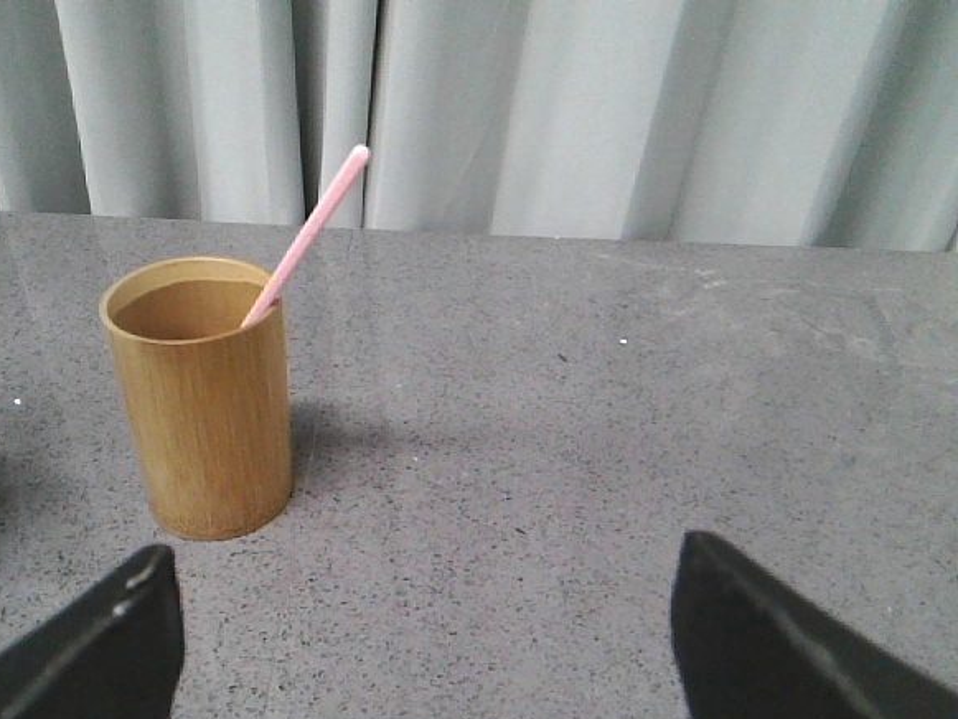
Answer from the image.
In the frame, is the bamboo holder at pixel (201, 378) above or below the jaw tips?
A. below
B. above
B.
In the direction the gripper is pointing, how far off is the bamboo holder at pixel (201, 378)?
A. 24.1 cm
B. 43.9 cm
A.
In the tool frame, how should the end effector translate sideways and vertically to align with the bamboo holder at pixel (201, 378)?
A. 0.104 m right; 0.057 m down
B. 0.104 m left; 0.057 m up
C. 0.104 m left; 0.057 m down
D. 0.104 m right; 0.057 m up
C.
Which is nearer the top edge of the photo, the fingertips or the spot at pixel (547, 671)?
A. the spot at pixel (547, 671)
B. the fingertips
B.
